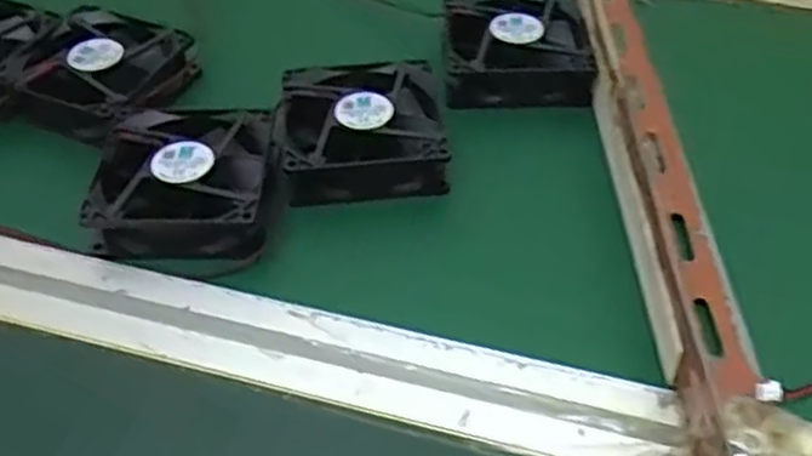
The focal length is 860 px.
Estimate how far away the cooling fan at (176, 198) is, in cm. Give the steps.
Edge pixels: (83, 199), (270, 198)
Real size ≈ 9.1 cm
Size in pixels = √((270 - 83)² + (199 - 198)²) = 187 px
Distance = focal length × real size / size in pixels = 860 × 9.1 / 187 = 41.9 cm
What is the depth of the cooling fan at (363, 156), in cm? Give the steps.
Edge pixels: (275, 133), (445, 133)
Real size ≈ 8.7 cm
Size in pixels = 445 - 275 = 170 px
Distance = focal length × real size / size in pixels = 860 × 8.7 / 170 = 44.0 cm
